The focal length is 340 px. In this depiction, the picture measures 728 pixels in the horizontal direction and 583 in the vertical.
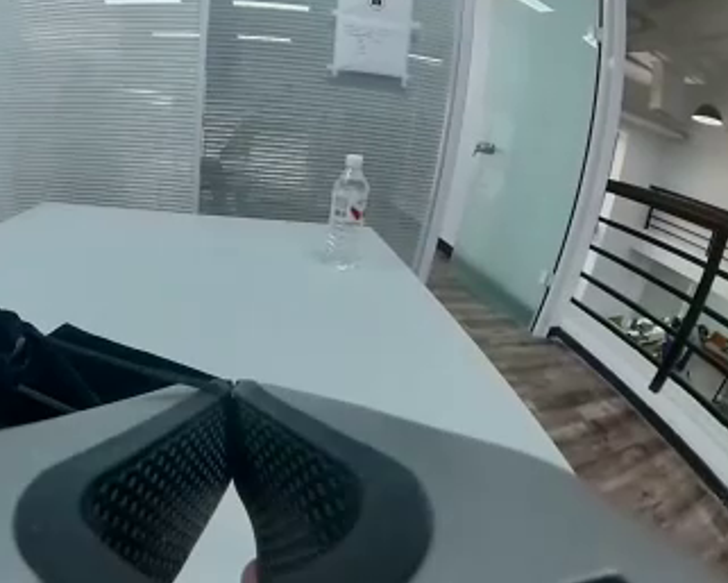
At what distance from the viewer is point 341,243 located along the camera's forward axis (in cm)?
67.1

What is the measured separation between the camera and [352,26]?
1101mm

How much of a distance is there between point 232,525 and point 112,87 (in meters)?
1.444

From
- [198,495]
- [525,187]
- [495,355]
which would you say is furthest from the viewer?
[525,187]

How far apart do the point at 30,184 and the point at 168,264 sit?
3.932ft

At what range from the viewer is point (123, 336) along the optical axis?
1.167 ft

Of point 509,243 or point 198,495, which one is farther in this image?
point 509,243

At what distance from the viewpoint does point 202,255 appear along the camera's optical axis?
2.010ft

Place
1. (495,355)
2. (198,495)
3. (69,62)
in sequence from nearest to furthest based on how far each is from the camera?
(198,495) → (69,62) → (495,355)

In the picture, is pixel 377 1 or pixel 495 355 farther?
pixel 495 355

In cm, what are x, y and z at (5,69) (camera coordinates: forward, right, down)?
(67.6, -141.1, -88.4)

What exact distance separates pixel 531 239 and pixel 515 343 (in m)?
0.608

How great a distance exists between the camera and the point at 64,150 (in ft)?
3.101

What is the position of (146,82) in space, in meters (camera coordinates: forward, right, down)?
(0.946, -0.785, -0.789)

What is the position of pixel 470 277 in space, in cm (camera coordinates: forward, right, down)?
(260.8, 77.5, -8.5)

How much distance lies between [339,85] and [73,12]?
3.739 ft

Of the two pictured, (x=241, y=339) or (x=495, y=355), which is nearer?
(x=241, y=339)

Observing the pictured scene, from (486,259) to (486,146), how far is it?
0.772 metres

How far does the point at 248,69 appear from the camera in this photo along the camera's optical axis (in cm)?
105.7

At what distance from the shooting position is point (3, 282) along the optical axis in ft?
1.118

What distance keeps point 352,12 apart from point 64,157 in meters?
1.349

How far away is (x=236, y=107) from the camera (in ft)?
3.651

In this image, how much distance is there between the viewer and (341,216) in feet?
2.105
